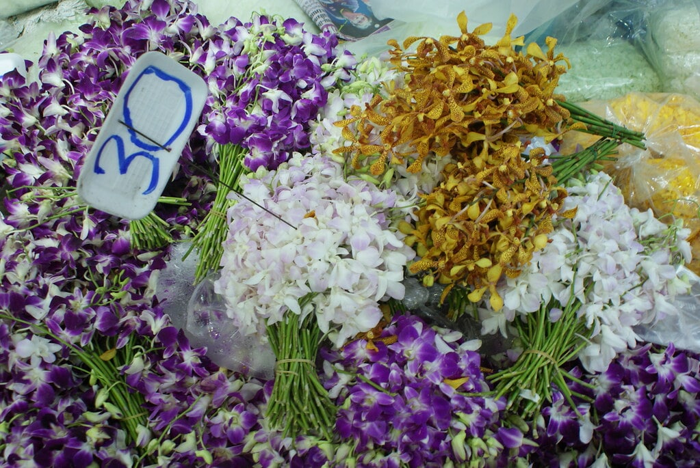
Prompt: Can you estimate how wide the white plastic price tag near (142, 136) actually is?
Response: About 0.094m

